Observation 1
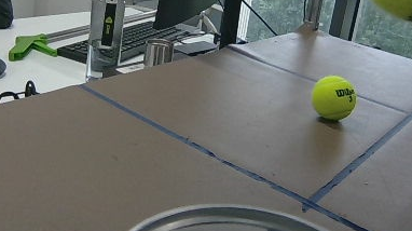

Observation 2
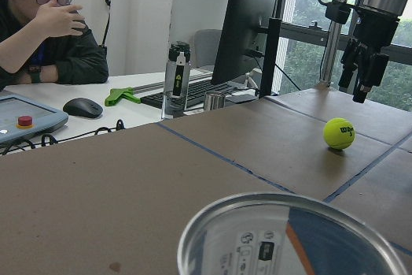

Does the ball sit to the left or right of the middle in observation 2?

Right

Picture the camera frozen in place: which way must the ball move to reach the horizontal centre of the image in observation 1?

Left

